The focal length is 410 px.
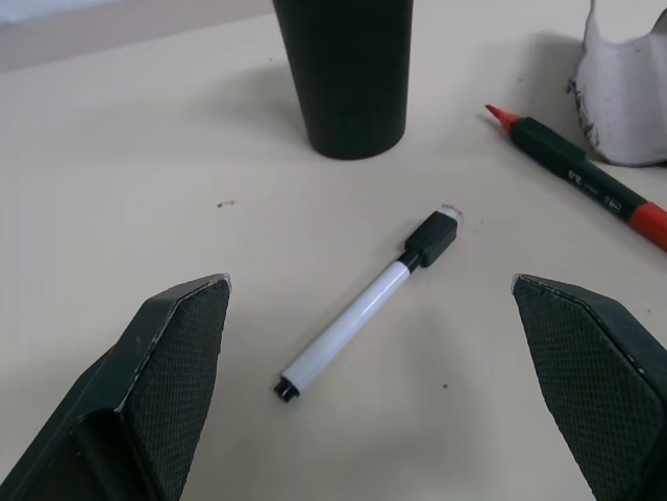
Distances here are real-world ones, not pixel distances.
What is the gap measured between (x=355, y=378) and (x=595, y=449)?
77 mm

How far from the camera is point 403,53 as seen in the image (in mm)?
198

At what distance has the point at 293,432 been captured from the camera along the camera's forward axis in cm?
12.3

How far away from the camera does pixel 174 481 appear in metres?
0.07

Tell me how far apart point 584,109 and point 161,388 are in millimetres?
224

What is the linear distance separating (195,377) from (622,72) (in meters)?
0.29

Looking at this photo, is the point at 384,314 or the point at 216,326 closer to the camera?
the point at 216,326

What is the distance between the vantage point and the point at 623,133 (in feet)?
0.69

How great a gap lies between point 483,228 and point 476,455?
101 millimetres

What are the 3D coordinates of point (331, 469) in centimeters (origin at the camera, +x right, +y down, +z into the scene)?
(0.0, 5.8, 11.1)

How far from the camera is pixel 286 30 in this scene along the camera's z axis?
0.642 feet

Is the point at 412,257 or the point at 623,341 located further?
the point at 412,257

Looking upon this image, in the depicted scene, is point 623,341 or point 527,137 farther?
point 527,137

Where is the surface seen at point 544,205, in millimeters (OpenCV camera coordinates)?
(95, -21, 185)

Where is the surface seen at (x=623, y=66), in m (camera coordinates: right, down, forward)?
(0.179, -0.115, 0.252)

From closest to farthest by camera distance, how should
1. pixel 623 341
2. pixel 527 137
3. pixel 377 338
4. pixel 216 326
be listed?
pixel 623 341
pixel 216 326
pixel 377 338
pixel 527 137

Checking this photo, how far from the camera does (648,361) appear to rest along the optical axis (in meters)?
0.06

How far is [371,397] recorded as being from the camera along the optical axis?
13.1 centimetres

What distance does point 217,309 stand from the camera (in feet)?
0.31

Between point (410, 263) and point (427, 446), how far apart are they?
0.237 ft

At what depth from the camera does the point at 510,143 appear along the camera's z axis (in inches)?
8.55

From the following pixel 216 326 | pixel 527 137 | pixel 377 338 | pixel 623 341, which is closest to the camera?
pixel 623 341

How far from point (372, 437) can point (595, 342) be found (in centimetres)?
7.1
